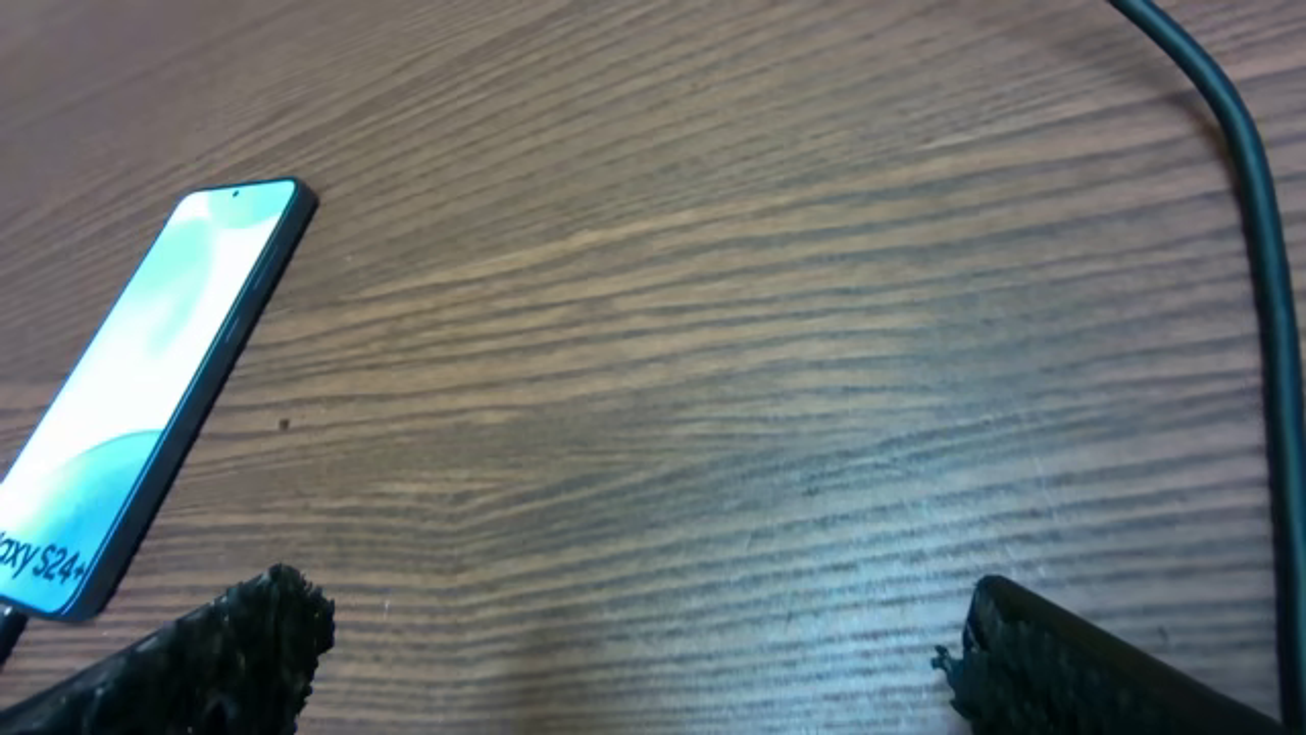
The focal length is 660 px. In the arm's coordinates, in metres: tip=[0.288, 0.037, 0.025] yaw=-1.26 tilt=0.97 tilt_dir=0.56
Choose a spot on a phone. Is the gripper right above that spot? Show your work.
Phone: at (84, 488)
Where the gripper would land: (712, 637)
Gap right in the image ≈ -0.198 m
Gap up in the image ≈ 0.046 m
Image right, in the arm's axes = (cos(yaw), sin(yaw)) = (cos(-1.26), sin(-1.26)) = (0.306, -0.952)
Image up, in the arm's axes = (-sin(yaw), cos(yaw)) = (0.952, 0.306)
Move = gap right · image right + gap up · image up = -0.198 · (0.306, -0.952) + 0.046 · (0.952, 0.306) = (-0.017, 0.203) m
Goal = tip + move = (0.288, 0.037) + (-0.017, 0.203) = (0.271, 0.240) m
Distance to move = √((-0.017)² + 0.203²) = 0.204 m
Lined up (within 0.02 m)? 0.204 ≥ 0.02, so no
